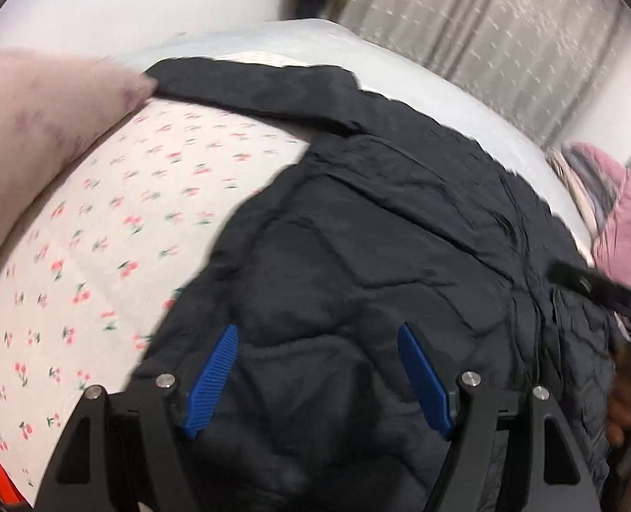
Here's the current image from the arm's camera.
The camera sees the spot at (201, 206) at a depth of 20.6cm.
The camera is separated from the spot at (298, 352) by 13.5cm.
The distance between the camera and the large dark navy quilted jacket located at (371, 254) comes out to 17.5cm.
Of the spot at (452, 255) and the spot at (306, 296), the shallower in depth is the spot at (306, 296).
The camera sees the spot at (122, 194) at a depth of 18.9cm.
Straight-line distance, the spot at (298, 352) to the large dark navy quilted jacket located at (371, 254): 8.0cm.
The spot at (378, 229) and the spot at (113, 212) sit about 21.7cm from each other.
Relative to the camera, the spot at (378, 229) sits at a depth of 19.0cm.
